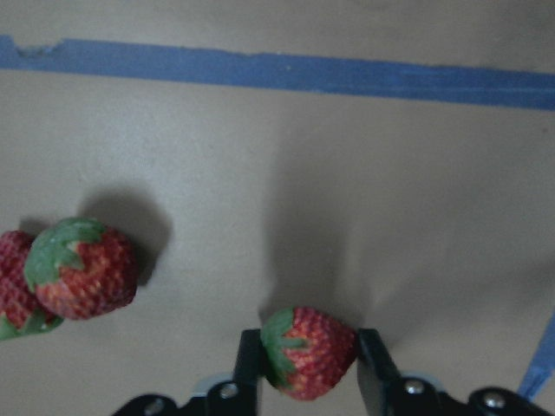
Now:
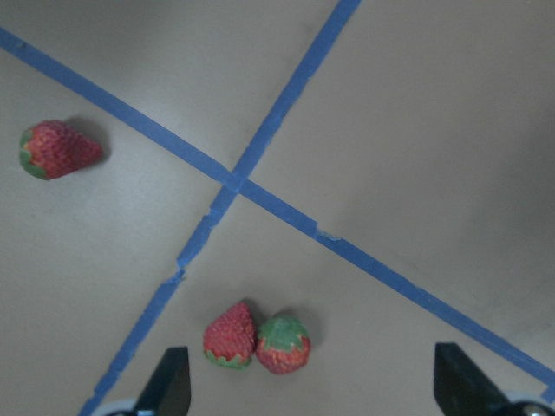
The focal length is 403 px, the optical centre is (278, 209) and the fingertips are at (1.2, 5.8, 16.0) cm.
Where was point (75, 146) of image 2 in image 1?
out of view
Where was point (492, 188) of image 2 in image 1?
out of view
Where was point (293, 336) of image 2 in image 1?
[60, 252]
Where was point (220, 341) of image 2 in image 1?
out of view
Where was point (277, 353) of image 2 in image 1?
[50, 288]
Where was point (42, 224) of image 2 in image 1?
out of view
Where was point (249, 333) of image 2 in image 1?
[16, 274]
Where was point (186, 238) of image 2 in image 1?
out of view
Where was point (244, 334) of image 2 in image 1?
[5, 280]
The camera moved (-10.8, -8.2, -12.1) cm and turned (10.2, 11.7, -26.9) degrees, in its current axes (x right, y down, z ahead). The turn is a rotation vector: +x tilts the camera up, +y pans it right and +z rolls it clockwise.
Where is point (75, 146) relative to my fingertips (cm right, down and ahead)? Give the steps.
In image 1: out of view, so can't triangulate
Depth by eye ≈ 21.1 cm
Right of the camera = (x - centre x) · depth / focal length = (75 - 278) · 21.1 / 403 = -10.6 cm
Down from the camera = (y - centre y) · depth / focal length = (146 - 209) · 21.1 / 403 = -3.3 cm
From the fingertips = (right, down, depth) - fingertips = (-10.6, -3.3, 21.1) - (1.2, 5.8, 16.0) = (-11.8, -9.1, 5.1) cm
Between the fingers? no
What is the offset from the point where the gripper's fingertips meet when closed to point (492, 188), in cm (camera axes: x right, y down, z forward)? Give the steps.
In image 1: out of view, so can't triangulate
Depth by eye ≈ 22.8 cm
Right of the camera = (x - centre x) · depth / focal length = (492 - 278) · 22.8 / 403 = 12.1 cm
Down from the camera = (y - centre y) · depth / focal length = (188 - 209) · 22.8 / 403 = -1.2 cm
From the fingertips = (right, down, depth) - fingertips = (12.1, -1.2, 22.8) - (1.2, 5.8, 16.0) = (10.9, -7.0, 6.8) cm
Between the fingers? no
